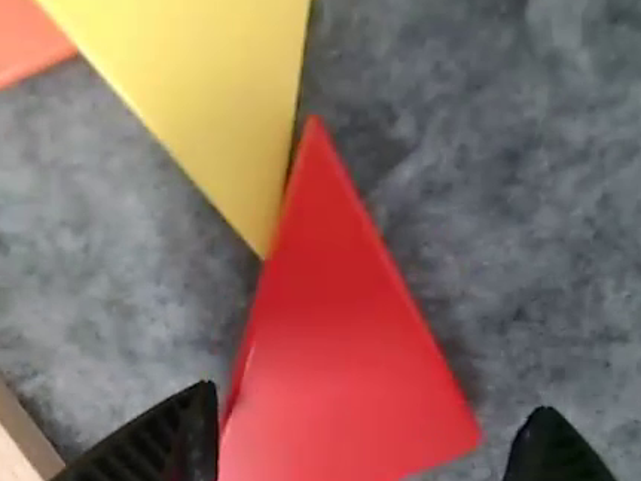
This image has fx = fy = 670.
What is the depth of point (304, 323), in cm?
12.1
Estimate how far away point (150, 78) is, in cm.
10.4
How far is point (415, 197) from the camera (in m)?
0.121
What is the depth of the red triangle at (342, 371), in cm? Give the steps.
Physical size: about 4.4 cm
Opposite edges: (243, 343), (469, 407)
Apparent size = sqrt((469 - 243)^2 + (407 - 343)^2) = 235 px
Distance from the camera = focal length * physical size / apparent size = 670 * 4.4 / 235 = 12.5 cm
